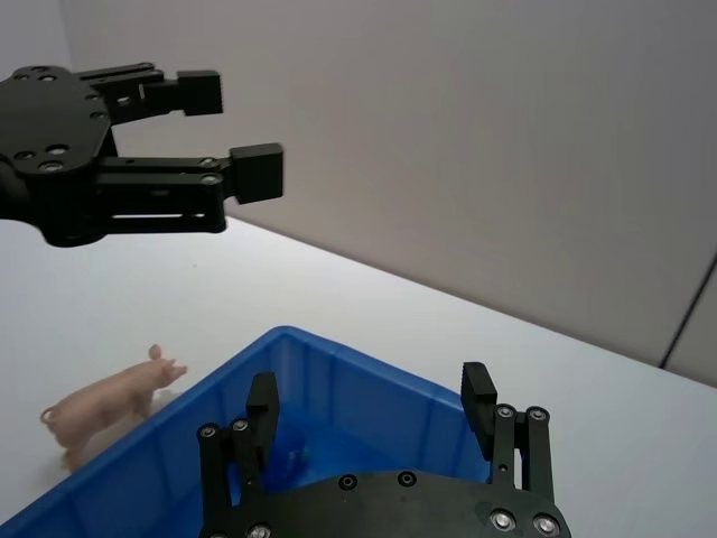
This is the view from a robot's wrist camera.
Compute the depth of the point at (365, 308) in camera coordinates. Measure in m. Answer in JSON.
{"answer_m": 0.484}
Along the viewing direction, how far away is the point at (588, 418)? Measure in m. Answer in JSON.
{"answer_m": 0.362}
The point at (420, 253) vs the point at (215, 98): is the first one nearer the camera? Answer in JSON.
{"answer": false}
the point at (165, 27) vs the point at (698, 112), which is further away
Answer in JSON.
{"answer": "point at (165, 27)"}
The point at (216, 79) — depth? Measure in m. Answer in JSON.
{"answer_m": 0.204}
